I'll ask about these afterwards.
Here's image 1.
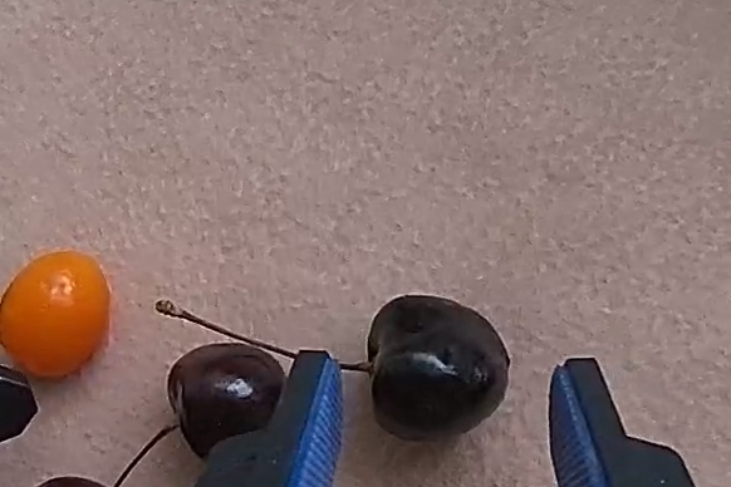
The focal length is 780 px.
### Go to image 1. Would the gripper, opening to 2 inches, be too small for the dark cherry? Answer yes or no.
No.

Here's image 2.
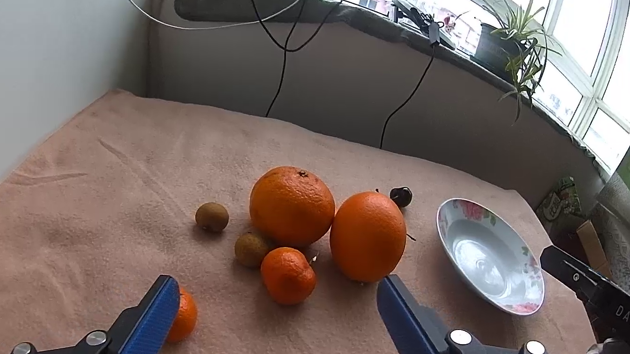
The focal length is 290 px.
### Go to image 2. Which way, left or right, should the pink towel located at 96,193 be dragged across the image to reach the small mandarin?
Right.

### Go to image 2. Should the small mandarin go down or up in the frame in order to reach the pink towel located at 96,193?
Up.

